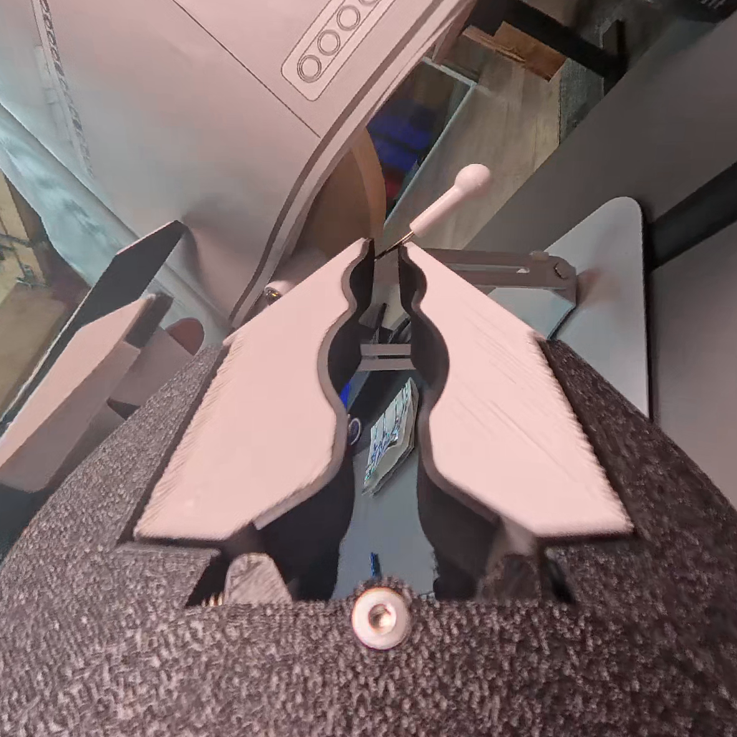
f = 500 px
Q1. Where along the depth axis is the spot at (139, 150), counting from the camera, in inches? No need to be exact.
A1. About 7 inches from the camera.

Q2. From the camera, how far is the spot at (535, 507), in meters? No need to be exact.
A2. 0.07 meters from the camera.

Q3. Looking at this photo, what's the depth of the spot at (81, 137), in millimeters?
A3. It's about 183 millimeters away.

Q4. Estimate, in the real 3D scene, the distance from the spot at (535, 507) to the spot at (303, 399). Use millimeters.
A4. Roughly 39 millimeters.

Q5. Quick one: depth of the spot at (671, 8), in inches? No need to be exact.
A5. 10 inches from the camera.

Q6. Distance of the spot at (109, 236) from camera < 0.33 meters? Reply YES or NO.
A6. YES

